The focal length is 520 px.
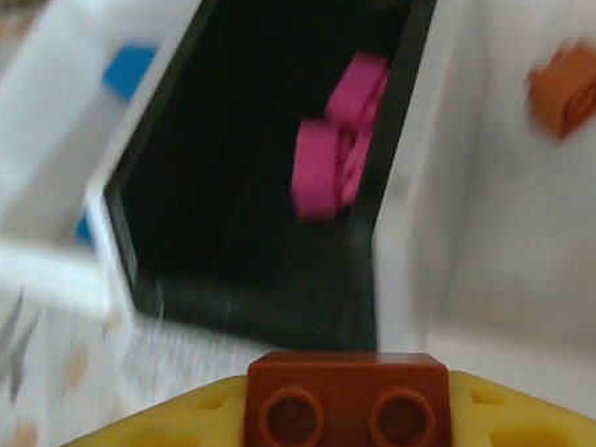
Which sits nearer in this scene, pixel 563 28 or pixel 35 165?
pixel 563 28

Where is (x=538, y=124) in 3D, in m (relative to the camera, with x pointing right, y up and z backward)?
(0.114, 0.046, -0.234)

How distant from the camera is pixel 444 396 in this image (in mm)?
74

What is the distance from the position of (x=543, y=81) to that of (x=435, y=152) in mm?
81

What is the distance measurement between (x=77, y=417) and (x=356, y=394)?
0.243 meters

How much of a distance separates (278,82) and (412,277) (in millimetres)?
179

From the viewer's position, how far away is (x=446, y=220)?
197 millimetres

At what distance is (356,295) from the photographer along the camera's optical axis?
177 millimetres

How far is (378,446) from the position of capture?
0.072m

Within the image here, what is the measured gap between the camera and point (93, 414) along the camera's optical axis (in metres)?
0.269

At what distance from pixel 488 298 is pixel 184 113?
0.159 m

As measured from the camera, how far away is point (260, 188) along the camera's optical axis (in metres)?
0.285

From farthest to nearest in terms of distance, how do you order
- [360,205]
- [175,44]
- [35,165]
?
[35,165] → [175,44] → [360,205]

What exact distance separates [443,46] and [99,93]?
24.5cm

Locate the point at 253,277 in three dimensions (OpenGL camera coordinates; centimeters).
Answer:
(-2.2, -2.7, -26.2)

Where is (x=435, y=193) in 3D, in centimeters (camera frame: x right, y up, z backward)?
(4.8, 1.0, -17.8)

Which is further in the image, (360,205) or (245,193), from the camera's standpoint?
(245,193)

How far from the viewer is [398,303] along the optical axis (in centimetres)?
16.8

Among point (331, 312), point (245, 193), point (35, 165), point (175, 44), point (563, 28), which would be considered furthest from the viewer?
point (35, 165)

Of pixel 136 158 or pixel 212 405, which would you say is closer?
pixel 212 405

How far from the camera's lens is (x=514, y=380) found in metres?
0.161

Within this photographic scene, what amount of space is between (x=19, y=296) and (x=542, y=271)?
11.75 inches

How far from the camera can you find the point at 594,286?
200 millimetres
